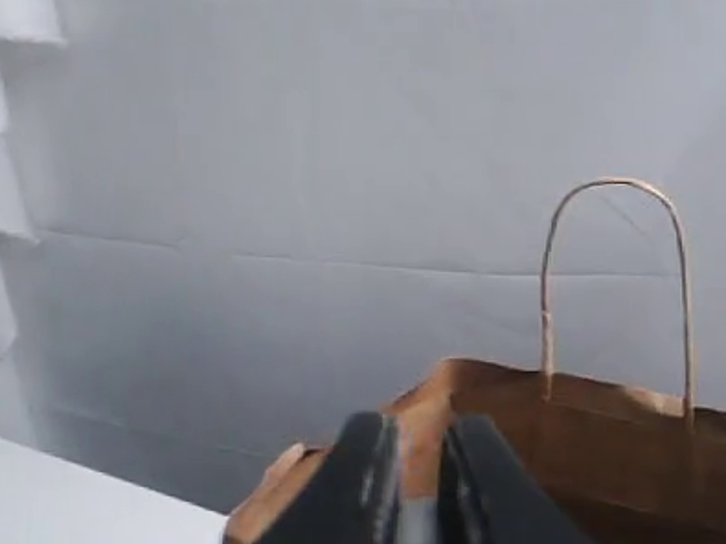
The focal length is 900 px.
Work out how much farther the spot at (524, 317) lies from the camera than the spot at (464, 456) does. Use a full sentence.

The spot at (524, 317) sits deeper in the scene than the spot at (464, 456), by 69.2 centimetres.

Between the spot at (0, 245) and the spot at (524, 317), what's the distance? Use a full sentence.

The distance from the spot at (0, 245) to the spot at (524, 317) is 63.5 centimetres.

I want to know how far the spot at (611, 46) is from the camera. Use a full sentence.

The estimated depth of the spot at (611, 46) from the camera is 67.7 centimetres.

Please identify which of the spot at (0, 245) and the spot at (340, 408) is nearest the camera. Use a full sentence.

Comparing the spot at (0, 245) and the spot at (340, 408), the smaller distance from the camera belongs to the spot at (340, 408).

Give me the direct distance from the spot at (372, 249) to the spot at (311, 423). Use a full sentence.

The distance from the spot at (372, 249) to the spot at (311, 423) is 22.6 centimetres.

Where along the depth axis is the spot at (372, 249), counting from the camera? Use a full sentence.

The image puts the spot at (372, 249) at a depth of 84.0 centimetres.

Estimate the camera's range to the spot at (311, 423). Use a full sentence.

The camera sees the spot at (311, 423) at a depth of 96.0 centimetres.

